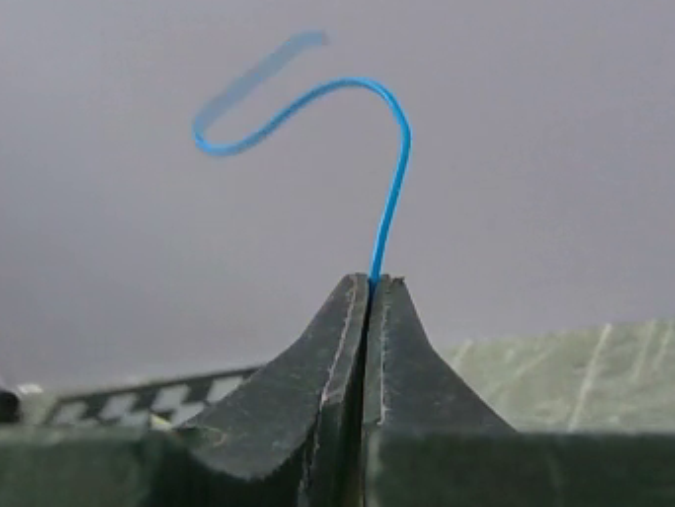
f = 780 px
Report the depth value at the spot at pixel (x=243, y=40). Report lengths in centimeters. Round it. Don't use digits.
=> seventy-three centimetres
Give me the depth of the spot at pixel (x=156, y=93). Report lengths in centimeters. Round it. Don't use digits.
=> seventy-nine centimetres
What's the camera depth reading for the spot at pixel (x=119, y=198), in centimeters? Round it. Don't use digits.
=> eighty-eight centimetres
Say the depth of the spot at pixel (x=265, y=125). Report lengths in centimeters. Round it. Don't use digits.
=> seventy-eight centimetres
